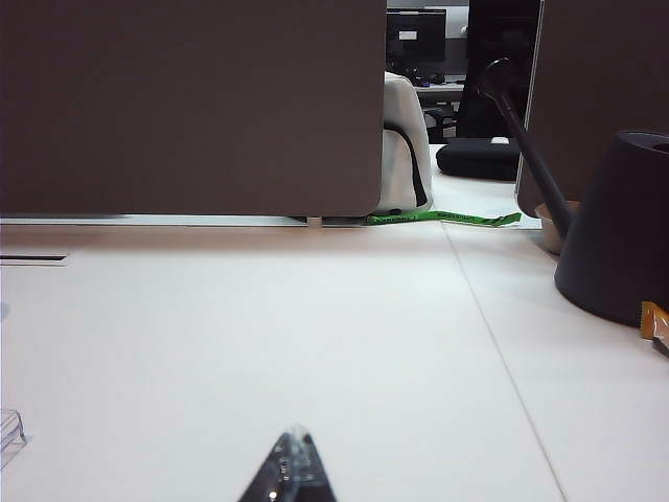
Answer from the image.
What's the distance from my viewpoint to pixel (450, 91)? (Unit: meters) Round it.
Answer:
about 3.53 meters
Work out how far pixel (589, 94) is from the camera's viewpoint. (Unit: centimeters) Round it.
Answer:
about 64 centimeters
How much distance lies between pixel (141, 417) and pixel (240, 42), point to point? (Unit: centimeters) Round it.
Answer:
about 49 centimeters
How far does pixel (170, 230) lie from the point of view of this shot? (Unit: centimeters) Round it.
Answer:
about 73 centimeters
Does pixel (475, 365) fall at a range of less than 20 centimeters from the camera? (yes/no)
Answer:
no
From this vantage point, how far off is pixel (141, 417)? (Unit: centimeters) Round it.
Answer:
about 35 centimeters
